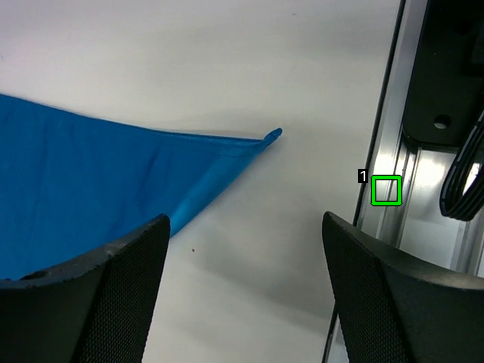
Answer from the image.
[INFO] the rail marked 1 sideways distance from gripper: Right by 0.069m
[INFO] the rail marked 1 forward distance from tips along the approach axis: 0.007m
